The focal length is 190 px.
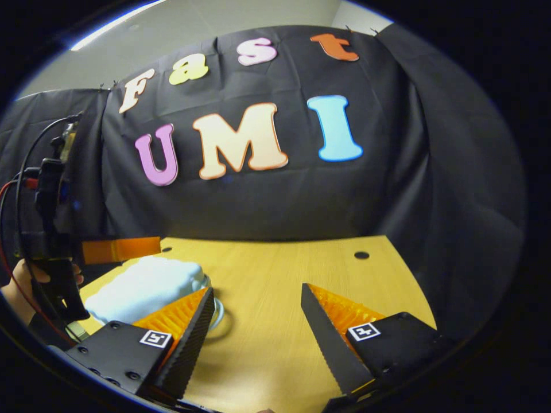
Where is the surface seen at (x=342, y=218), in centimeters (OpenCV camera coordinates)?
(28.1, 5.6, 73.5)

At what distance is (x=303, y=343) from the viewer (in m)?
0.29

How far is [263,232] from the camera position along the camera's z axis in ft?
2.58

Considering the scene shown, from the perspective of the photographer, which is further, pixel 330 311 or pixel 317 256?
pixel 317 256

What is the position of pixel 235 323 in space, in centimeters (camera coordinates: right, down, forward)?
(-8.9, 32.3, 35.7)

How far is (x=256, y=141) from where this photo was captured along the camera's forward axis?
27.10 inches

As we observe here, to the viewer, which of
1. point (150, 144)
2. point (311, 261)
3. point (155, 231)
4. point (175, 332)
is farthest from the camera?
point (155, 231)

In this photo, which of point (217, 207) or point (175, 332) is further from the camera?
point (217, 207)

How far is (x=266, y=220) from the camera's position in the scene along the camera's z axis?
0.77 metres

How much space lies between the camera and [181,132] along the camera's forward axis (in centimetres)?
68.4

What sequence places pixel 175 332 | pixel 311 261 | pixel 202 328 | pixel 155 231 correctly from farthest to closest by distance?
1. pixel 155 231
2. pixel 311 261
3. pixel 202 328
4. pixel 175 332

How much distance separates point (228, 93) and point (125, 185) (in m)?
0.77

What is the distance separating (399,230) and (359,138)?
20.30 inches

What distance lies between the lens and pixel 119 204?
806 millimetres

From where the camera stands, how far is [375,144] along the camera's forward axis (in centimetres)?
63.9

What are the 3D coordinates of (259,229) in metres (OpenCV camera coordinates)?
(-0.069, 0.110, 0.782)

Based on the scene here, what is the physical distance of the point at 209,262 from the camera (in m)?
0.63

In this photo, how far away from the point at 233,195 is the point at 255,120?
365 mm

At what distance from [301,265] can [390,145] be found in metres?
0.66

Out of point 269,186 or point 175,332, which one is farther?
point 269,186

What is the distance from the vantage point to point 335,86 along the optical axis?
0.60 metres

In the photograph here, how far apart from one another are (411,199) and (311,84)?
735 mm

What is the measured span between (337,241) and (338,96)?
695 millimetres
